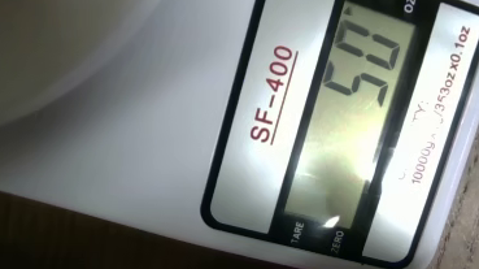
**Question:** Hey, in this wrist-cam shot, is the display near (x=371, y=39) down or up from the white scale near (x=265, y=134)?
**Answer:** up

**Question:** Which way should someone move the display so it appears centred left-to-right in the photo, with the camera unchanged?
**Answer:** left

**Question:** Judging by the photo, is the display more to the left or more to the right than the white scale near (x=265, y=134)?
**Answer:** right

